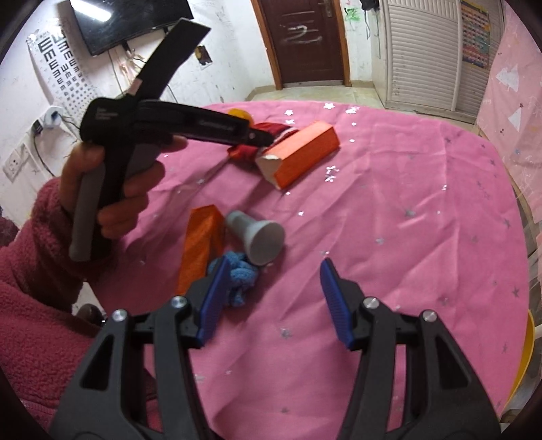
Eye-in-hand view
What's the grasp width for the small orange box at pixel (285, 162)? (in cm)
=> 3.9
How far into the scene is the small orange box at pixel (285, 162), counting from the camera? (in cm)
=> 18.7
